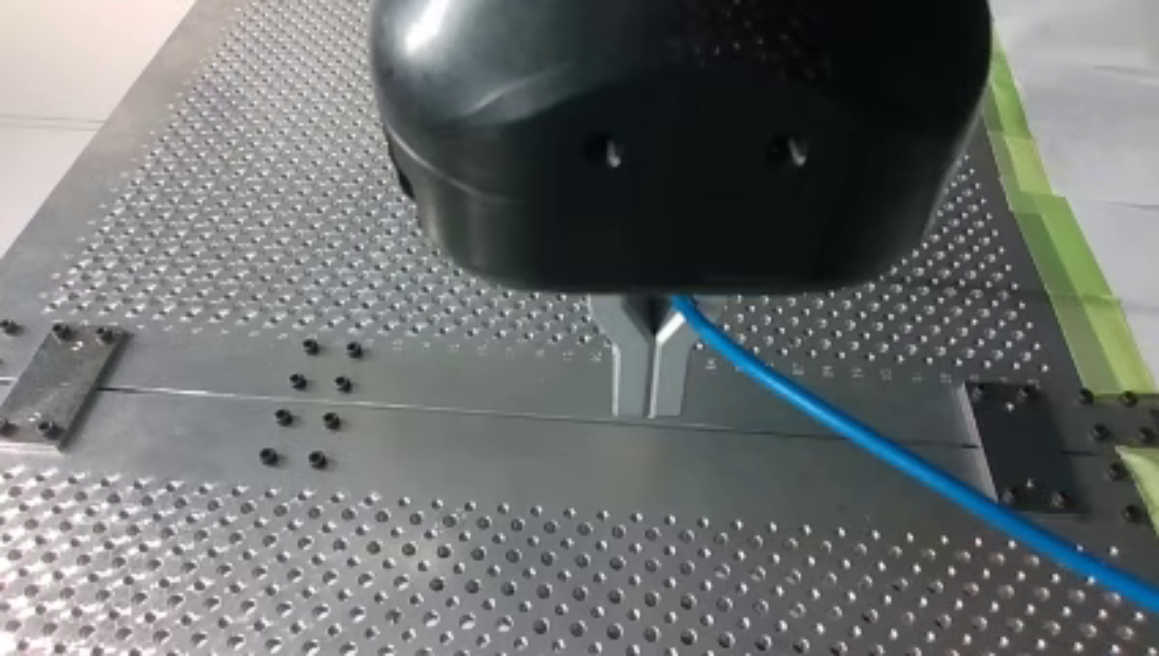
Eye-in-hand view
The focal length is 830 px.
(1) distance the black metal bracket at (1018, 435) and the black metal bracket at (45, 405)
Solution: About 62.4 cm.
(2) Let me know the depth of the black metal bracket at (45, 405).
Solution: About 53.3 cm.
